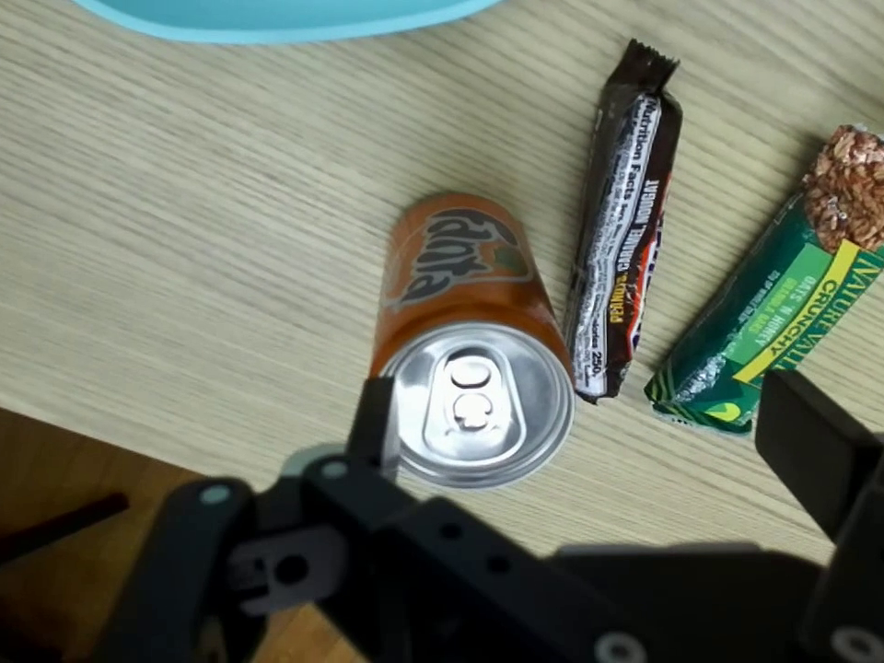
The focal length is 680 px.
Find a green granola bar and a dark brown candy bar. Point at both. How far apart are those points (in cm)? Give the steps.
Green granola bar: at (796, 285), depth ≈ 25.1 cm
Dark brown candy bar: at (626, 231), depth ≈ 23.7 cm
Gap across the image ≈ 6.9 cm
Depth gap = 25.1 - 23.7 = 1.4 cm
Straight-line distance = sqrt(gap across the image^2 + depth gap^2) = sqrt(6.9^2 + 1.4^2) = 7.0 cm
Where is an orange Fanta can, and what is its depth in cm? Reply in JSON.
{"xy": [456, 268], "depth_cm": 19.4}
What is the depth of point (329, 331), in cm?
28.3
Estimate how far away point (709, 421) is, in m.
0.284
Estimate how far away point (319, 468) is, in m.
0.116
